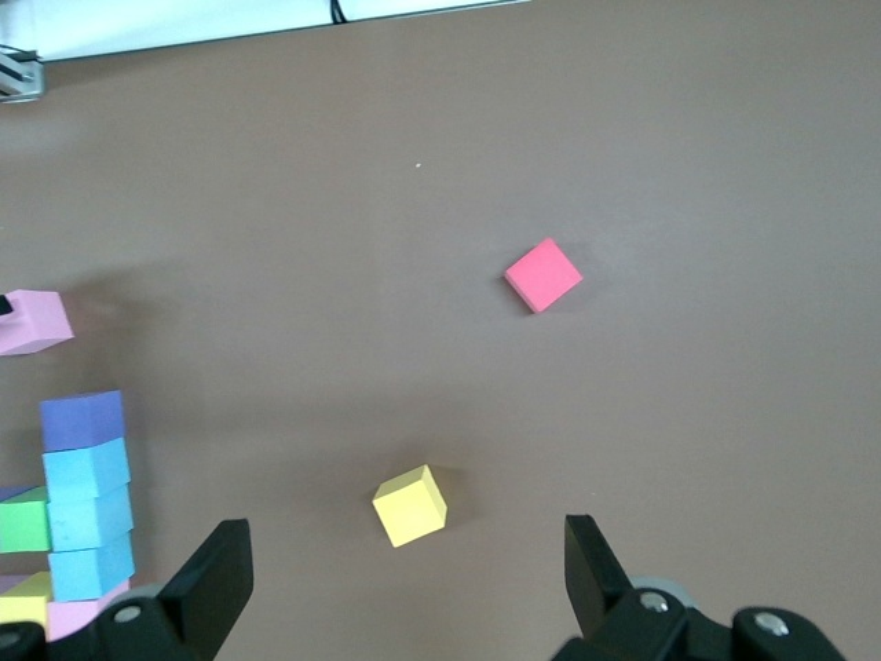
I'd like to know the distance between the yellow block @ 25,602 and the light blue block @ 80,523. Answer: Around 11.9 cm.
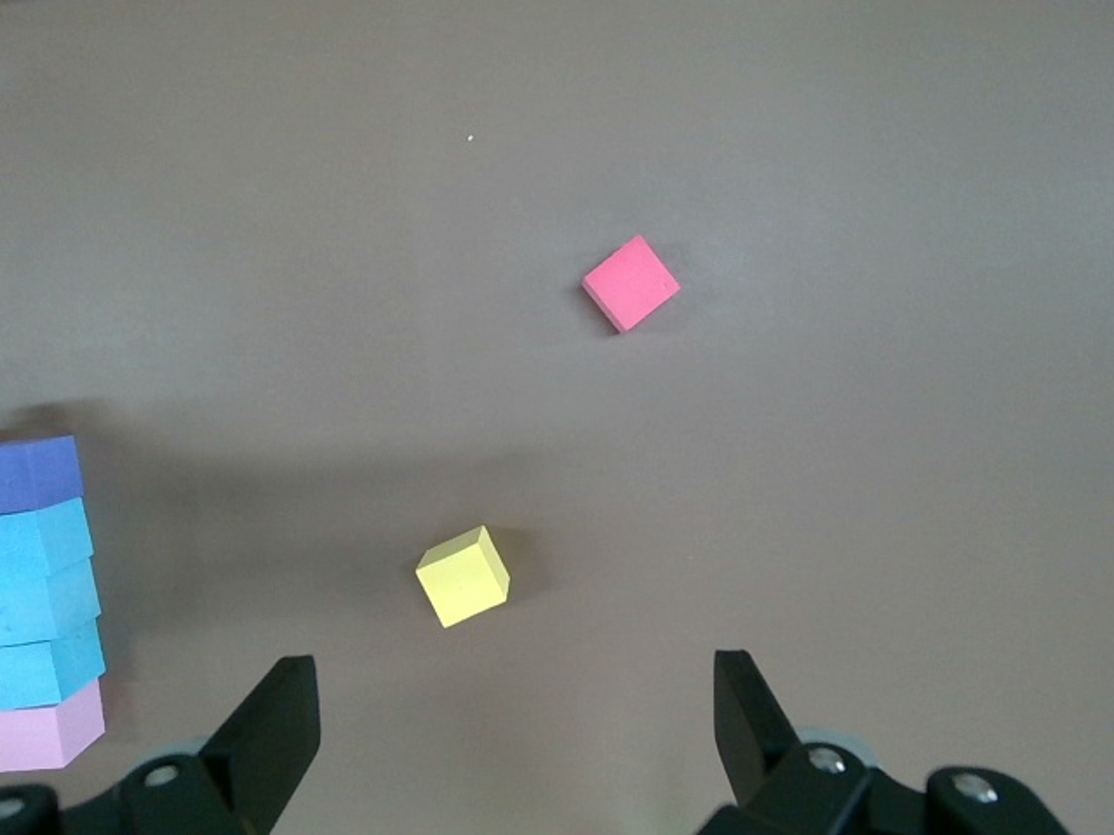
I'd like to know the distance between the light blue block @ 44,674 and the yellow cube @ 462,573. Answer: Around 39.3 cm.
